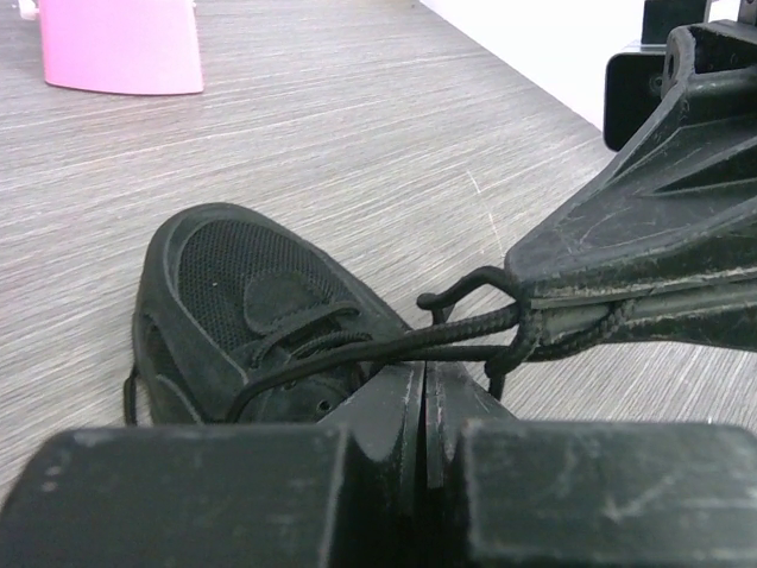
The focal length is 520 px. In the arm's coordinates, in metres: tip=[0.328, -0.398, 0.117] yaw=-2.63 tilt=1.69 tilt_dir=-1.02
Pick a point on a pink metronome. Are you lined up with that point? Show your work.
Pink metronome: at (121, 46)
Spot straight below the gripper: (352, 495)
Gap right in the image ≈ -0.187 m
Gap up in the image ≈ 0.244 m
Image right, in the arm's axes = (cos(yaw), sin(yaw)) = (cos(-2.63), sin(-2.63)) = (-0.872, -0.490)
Image up, in the arm's axes = (-sin(yaw), cos(yaw)) = (0.490, -0.872)
Move = gap right * image right + gap up * image up = -0.187 * (-0.872, -0.490) + 0.244 * (0.490, -0.872) = (0.283, -0.121) m
New position = tip + move = (0.328, -0.398) + (0.283, -0.121) = (0.611, -0.519) m
Length of the move = sqrt(0.283^2 + (-0.121)^2) = 0.308 m
Lined up (within 0.02 m)? 0.308 >= 0.02, so no
